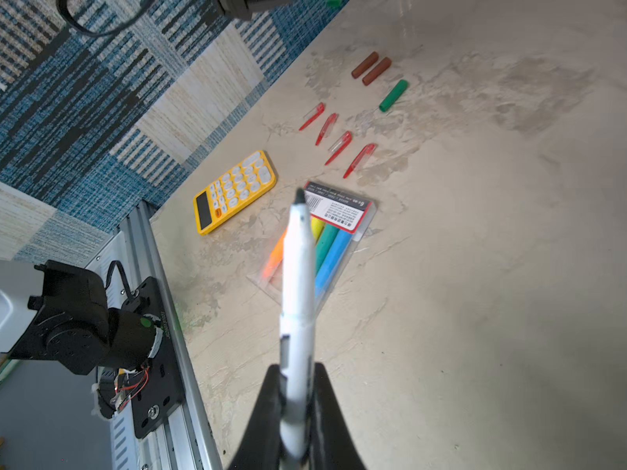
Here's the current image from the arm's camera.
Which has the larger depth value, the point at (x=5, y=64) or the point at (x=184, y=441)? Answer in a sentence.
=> The point at (x=5, y=64), it's more distant.
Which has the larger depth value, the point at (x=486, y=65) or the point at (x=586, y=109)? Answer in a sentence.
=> The point at (x=486, y=65), it's more distant.
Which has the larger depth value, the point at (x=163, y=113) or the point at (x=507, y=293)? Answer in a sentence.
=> The point at (x=163, y=113), it's more distant.
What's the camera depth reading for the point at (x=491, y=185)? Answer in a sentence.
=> The camera is 25.1 cm from the point at (x=491, y=185).
